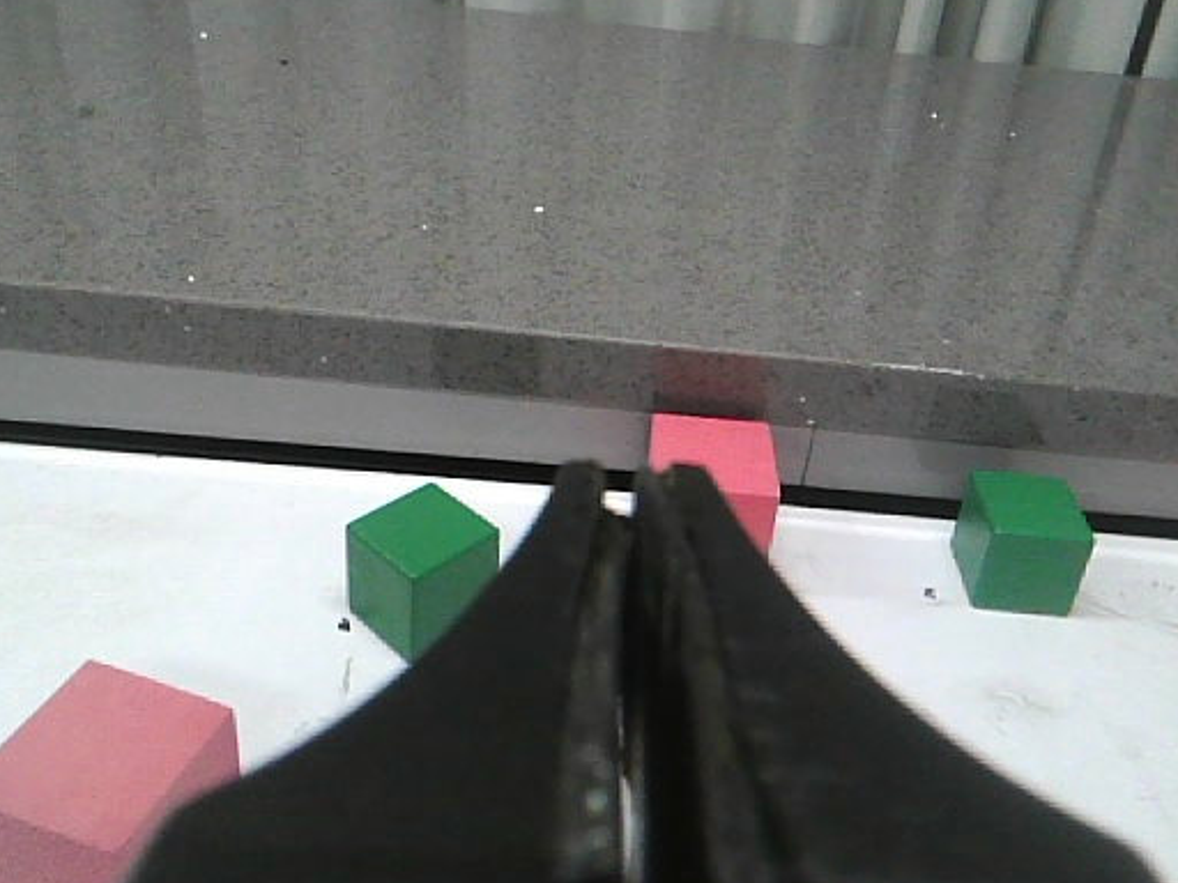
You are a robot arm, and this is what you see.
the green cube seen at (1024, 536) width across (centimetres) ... 6.7
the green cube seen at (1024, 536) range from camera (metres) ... 0.531
